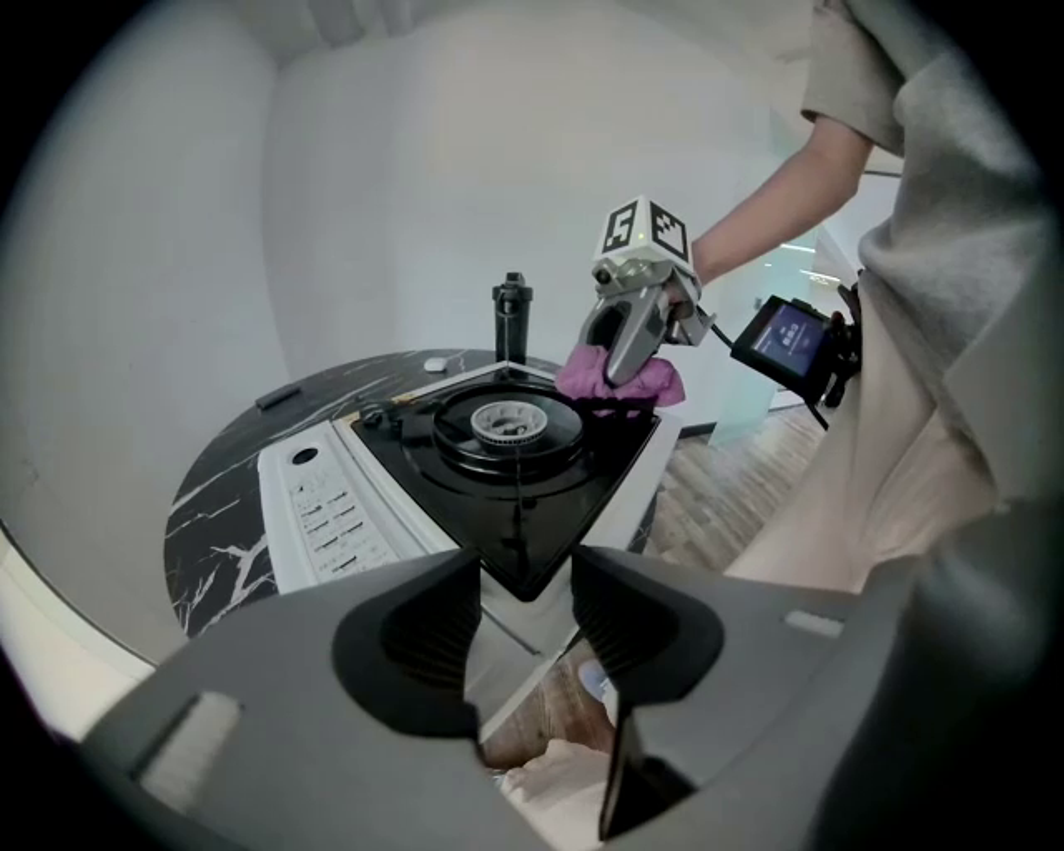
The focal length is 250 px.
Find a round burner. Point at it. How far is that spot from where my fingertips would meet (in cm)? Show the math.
Where the fingertips would meet: pixel (548, 539), depth ≈ 11.0 cm
Round burner: pixel (504, 424), depth ≈ 22.9 cm
Forward = object depth − fingertip depth = 22.9 − 11.0 = 11.9 cm
Right of the fingertips ≈ -3.3 cm
Down from the fingertips ≈ -5.3 cm
Total distance = √(forward² + right² + down²) = √(11.9² + (-3.3)² + (-5.3)²) = 13.4 cm
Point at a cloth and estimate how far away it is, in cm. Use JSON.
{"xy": [582, 379], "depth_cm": 22.9}
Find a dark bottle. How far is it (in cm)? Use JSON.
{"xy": [511, 296], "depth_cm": 48.1}
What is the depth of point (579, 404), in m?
0.24
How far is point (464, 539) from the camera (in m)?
0.12
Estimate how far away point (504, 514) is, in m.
0.13
